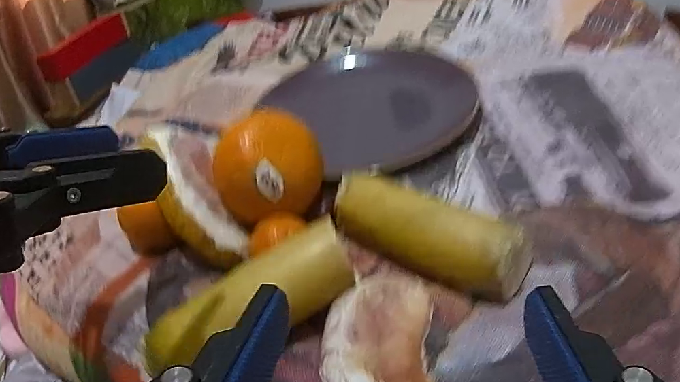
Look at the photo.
The real-world width of the large orange located at x=266, y=164 is close to 6.3 centimeters.
Along the camera's viewing axis, the peeled pomelo segment located at x=190, y=204 is 21.4 centimeters out.
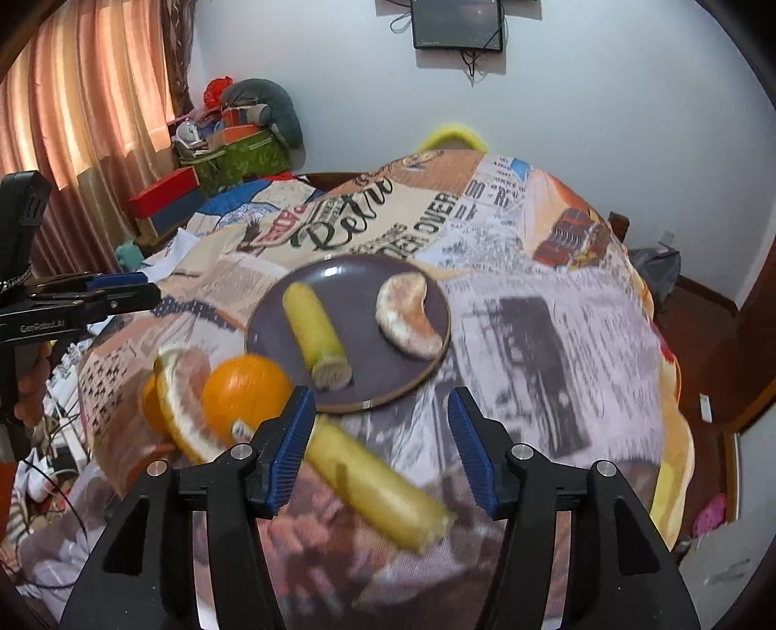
The real-world width of the peeled pomelo segment located at x=400, y=313 is close to 4.4 centimeters.
Along the camera's viewing axis, the dark plate is 32.4 centimeters out.
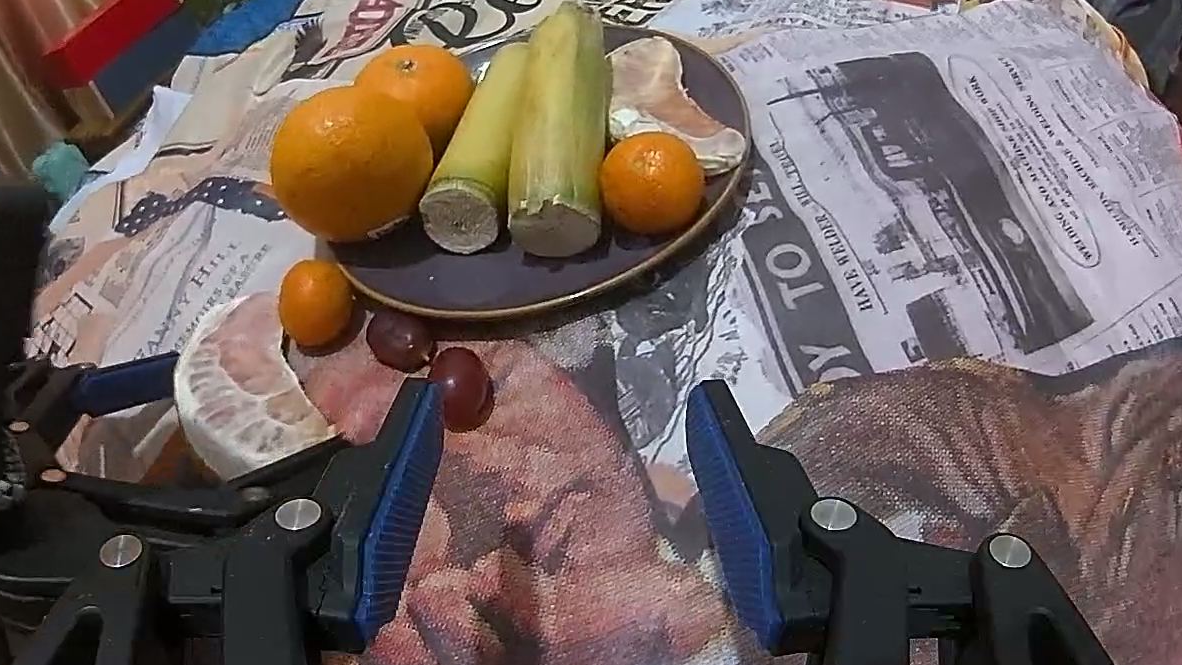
The real-world width of the small orange located at x=653, y=186 is close to 3.6 centimeters.
Along the camera's viewing axis, the small orange located at x=653, y=186 is 20.9 centimeters out.
